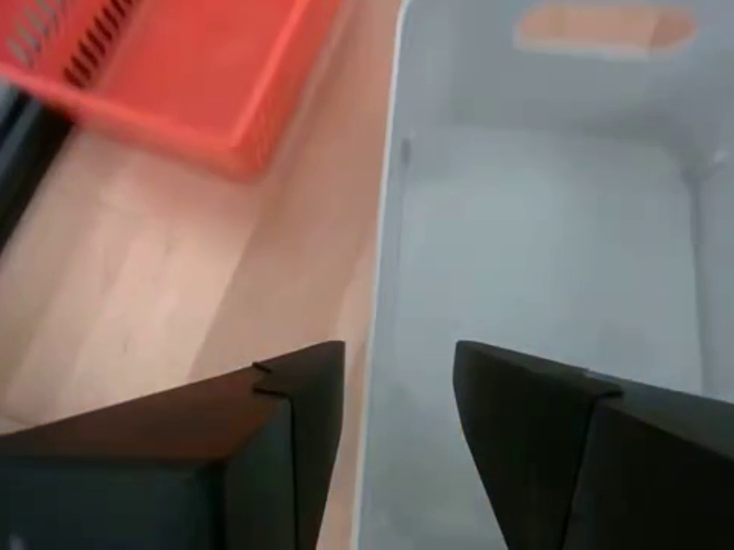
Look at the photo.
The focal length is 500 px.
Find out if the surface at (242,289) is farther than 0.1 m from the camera yes
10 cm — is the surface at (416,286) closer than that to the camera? no
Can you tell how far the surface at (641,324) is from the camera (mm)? about 226 mm
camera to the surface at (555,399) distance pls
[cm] about 6.5 cm
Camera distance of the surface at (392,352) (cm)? about 22.5 cm
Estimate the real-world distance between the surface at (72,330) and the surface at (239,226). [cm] about 9.6 cm
